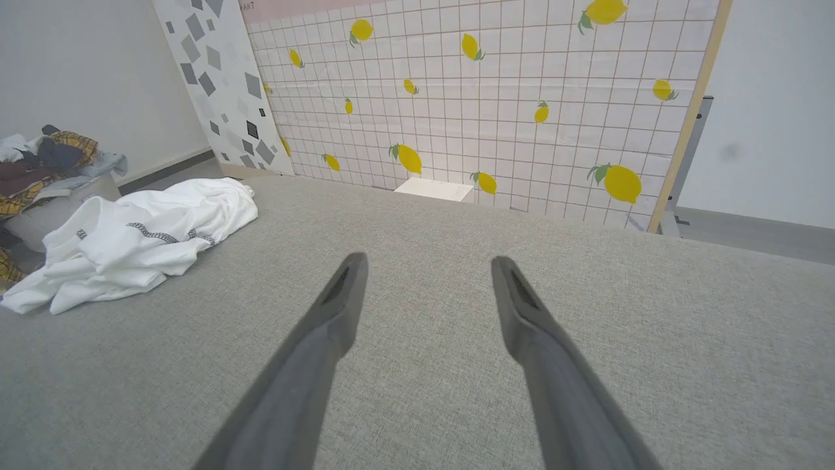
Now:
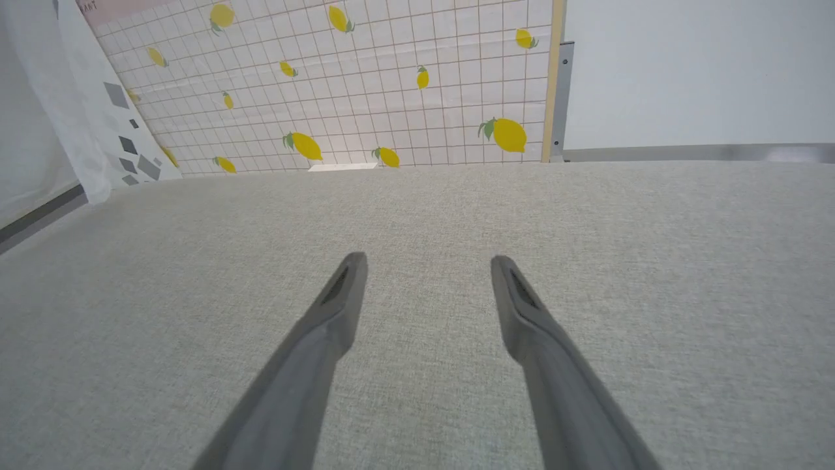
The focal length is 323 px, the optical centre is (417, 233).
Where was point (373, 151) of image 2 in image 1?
[472, 174]
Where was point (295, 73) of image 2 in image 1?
[416, 91]
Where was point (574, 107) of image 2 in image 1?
[698, 164]
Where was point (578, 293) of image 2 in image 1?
[751, 416]
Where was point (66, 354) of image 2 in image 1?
[242, 342]
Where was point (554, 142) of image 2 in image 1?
[668, 197]
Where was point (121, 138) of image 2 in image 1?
[248, 123]
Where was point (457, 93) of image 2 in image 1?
[575, 133]
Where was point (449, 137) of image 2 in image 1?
[555, 174]
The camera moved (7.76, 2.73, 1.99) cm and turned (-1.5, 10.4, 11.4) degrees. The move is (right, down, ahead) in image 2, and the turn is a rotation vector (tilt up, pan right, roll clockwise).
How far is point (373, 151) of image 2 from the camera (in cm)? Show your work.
Same point in image 1: (472, 174)
Lens distortion: small
Corrected for the turn = (472, 174) rotated by (1.5, -10.4, -11.4) degrees = (400, 162)
Parallax in x = 400 − 373 = 27 px
Pixels from centre = 400 − 417 = -17 px
Depth = (focal length × move right − pixels from centre × move ahead) ÷ parallax = (323 × 7.76 − (-17) × 1.99) ÷ 27 = (2506.48 − (-33.83)) ÷ 27 = 2540.31 ÷ 27 = 94.1 cm
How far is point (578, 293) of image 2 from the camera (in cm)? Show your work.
Same point in image 1: (751, 416)
Lens distortion: too large to triangulate
Depth by eye ≈ 18.5 cm
